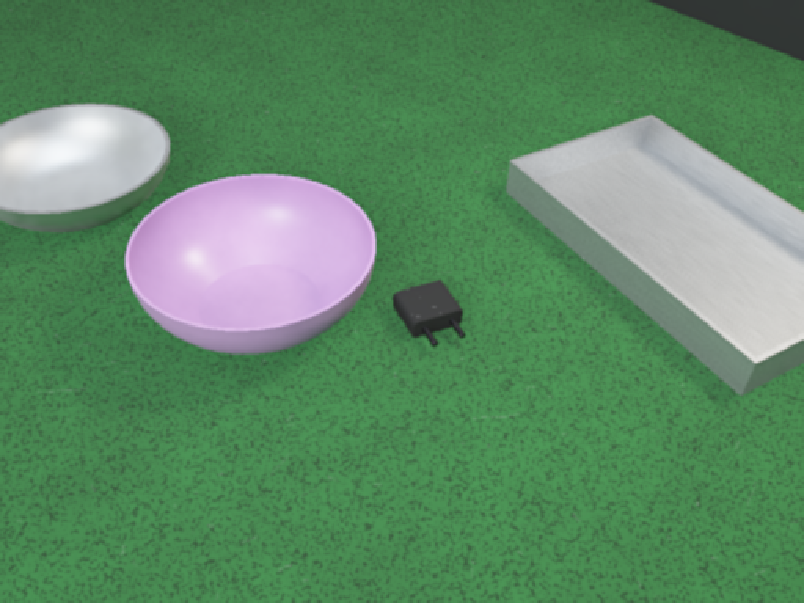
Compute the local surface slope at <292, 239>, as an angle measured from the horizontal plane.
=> 40°
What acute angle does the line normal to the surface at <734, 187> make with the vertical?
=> 90°
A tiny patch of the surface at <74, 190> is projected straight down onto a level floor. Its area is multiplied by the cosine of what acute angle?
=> 0°
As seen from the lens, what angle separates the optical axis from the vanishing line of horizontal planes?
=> 43°
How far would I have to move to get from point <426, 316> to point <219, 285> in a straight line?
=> 14 cm
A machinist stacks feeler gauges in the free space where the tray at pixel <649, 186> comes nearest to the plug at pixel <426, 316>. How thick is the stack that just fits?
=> 11 cm
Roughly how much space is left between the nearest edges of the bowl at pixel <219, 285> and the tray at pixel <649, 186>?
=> 14 cm
